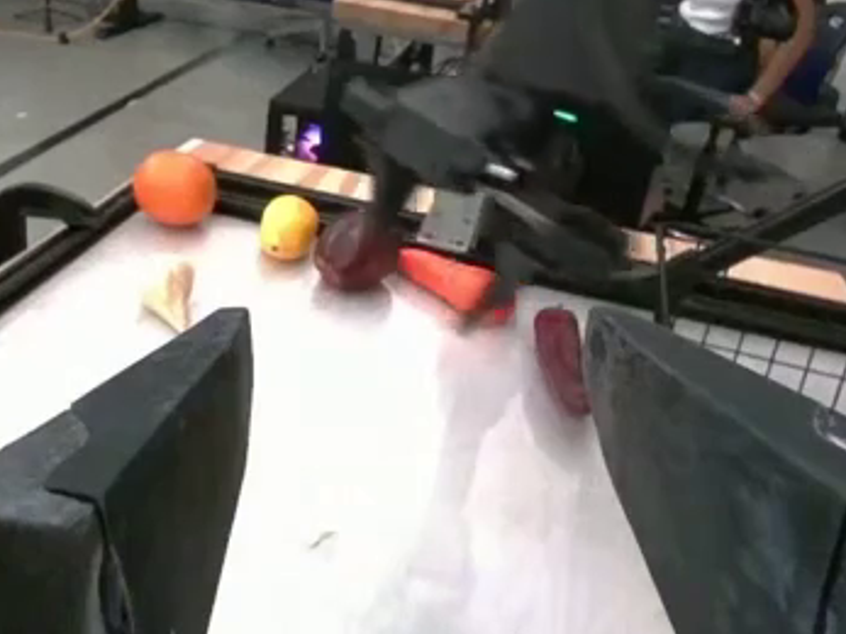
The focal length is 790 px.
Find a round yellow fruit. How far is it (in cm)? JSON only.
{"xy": [286, 235], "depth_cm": 71.1}
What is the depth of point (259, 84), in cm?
410.5
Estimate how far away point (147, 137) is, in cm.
325.1
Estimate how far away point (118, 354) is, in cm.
57.2
